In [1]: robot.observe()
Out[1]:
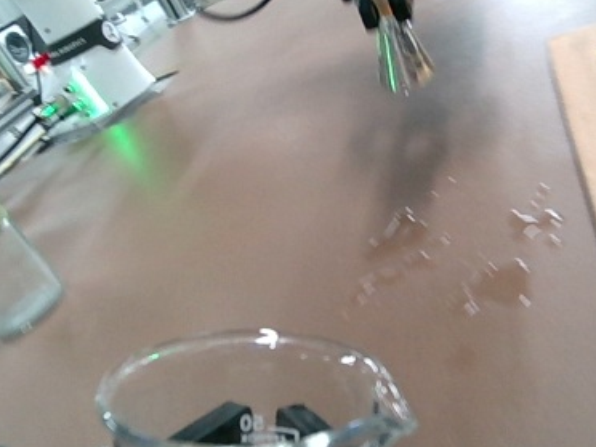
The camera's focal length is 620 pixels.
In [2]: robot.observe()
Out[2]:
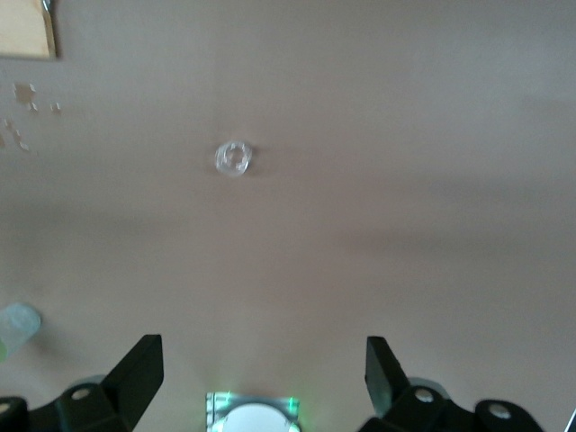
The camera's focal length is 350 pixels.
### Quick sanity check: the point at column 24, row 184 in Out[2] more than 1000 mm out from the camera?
No

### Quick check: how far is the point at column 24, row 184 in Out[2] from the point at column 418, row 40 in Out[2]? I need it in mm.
Around 678 mm

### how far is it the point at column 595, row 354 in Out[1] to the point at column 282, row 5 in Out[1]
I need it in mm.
Around 1085 mm

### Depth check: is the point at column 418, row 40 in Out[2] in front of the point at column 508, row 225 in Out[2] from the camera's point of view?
Yes

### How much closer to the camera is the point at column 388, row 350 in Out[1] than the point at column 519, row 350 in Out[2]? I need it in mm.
349 mm

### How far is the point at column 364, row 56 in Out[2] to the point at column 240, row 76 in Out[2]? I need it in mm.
Around 186 mm

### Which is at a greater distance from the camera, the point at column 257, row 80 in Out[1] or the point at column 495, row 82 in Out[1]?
The point at column 257, row 80 in Out[1]

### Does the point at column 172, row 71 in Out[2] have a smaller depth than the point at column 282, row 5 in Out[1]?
Yes

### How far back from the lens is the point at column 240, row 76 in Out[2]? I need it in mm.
Around 526 mm

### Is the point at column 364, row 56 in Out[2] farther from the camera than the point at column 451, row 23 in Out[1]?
No

